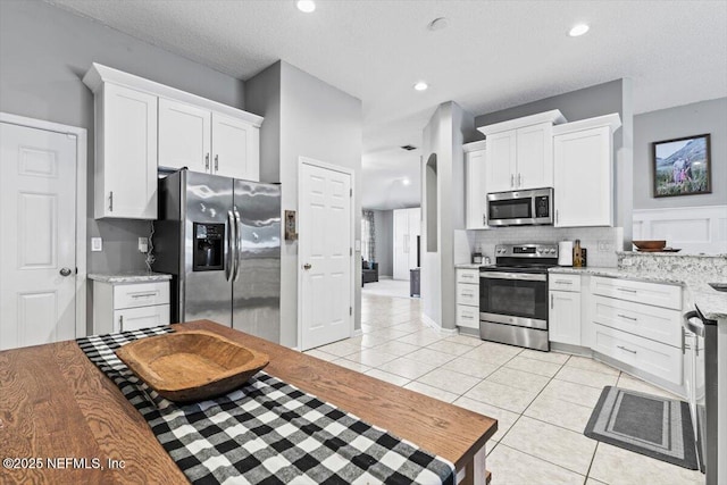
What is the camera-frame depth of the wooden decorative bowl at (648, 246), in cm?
361.2
